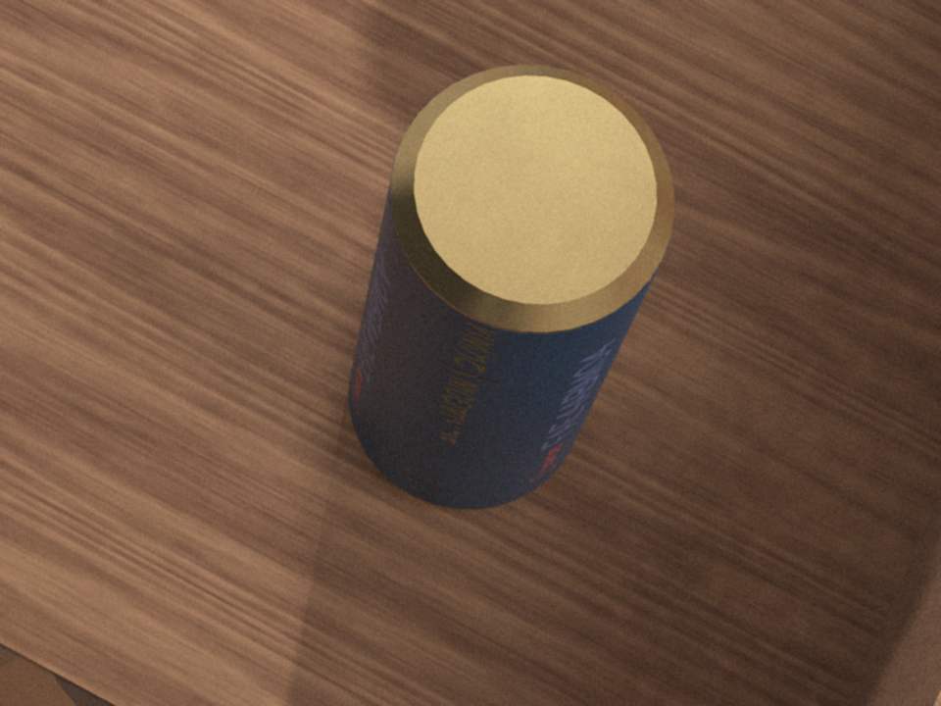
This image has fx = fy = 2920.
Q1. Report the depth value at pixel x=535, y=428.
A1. 0.596m

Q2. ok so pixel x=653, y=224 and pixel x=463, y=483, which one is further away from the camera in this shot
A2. Pixel x=463, y=483

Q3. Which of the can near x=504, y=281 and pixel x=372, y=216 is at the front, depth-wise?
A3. The can near x=504, y=281

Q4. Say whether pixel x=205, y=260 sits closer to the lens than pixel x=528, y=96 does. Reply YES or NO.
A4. NO

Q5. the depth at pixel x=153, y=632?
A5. 0.640m

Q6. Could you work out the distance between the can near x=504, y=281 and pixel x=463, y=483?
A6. 0.109m

